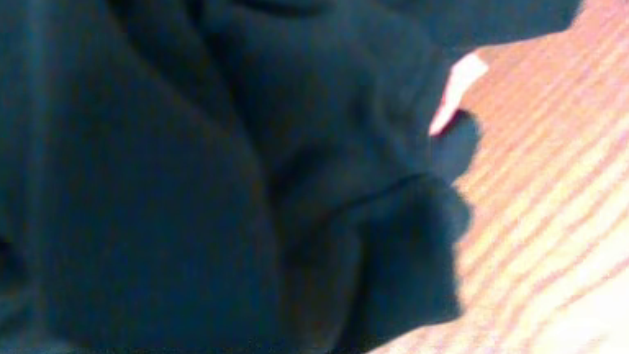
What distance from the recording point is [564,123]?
0.241 metres

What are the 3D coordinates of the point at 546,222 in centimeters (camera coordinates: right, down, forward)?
(9.3, 1.9, 23.4)

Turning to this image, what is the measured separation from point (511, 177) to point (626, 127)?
5.0cm

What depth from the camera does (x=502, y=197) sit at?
23.5 cm

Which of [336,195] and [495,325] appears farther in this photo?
[495,325]

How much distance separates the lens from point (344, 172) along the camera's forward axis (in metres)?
0.134

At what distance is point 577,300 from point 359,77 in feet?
0.495

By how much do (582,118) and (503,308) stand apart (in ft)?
0.279

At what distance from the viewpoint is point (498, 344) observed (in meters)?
0.226

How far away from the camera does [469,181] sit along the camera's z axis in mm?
235

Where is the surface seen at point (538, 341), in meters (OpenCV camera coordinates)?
(0.089, 0.067, 0.227)

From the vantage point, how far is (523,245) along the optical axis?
0.232 m

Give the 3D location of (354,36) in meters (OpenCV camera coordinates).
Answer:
(0.010, -0.036, 0.143)

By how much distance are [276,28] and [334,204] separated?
0.154 ft

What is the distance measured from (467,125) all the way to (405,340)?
0.293 feet

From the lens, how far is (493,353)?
22.5cm

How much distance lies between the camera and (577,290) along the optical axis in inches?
9.07

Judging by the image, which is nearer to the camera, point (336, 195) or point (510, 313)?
point (336, 195)

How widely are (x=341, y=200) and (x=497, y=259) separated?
0.123m

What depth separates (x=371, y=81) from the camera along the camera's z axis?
14.0cm
